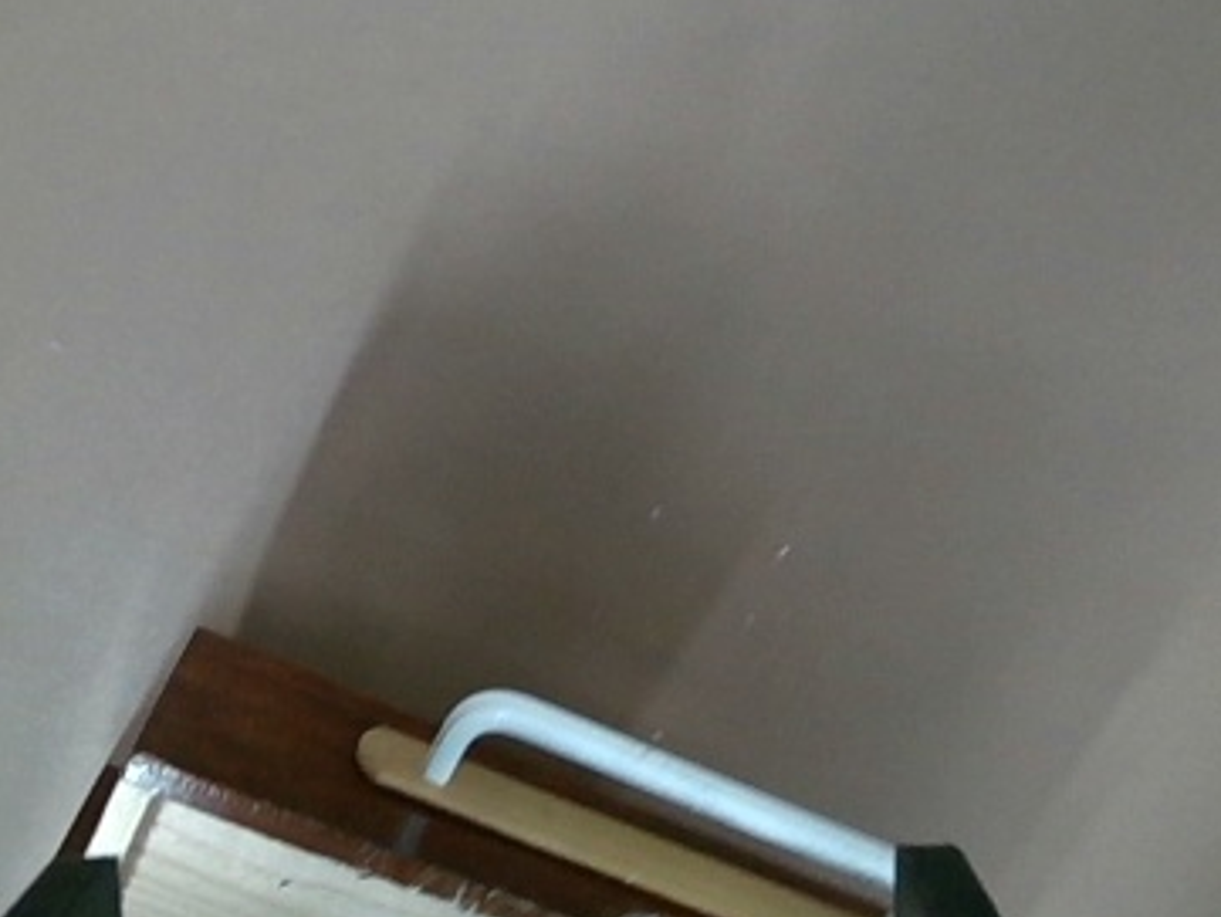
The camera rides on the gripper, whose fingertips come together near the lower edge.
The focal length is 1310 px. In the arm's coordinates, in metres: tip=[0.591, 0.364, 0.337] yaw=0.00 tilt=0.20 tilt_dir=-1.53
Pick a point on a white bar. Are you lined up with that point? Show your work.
White bar: pixel (512, 715)
Where the gripper would land: (553, 269)
Gap right in the picture ~ -0.012 m
Gap up in the picture ~ -0.100 m
Picture right, in the arm's axes = (cos(yaw), sin(yaw)) = (cos(0.00), sin(0.00)) = (1.000, 0.000)
Picture up, in the arm's axes = (-sin(yaw), cos(yaw)) = (0.000, 1.000)
Move = gap right * picture right + gap up * picture up = -0.012 * (1.000, 0.000) + (-0.100) * (0.000, 1.000) = (-0.012, -0.100) m
Target = tip + move = (0.591, 0.364) + (-0.012, -0.100) = (0.579, 0.264) m
Length of the move = sqrt((-0.012)**2 + (-0.100)**2) = 0.101 m
Lined up (within 0.02 m)? 0.101 >= 0.02, so no
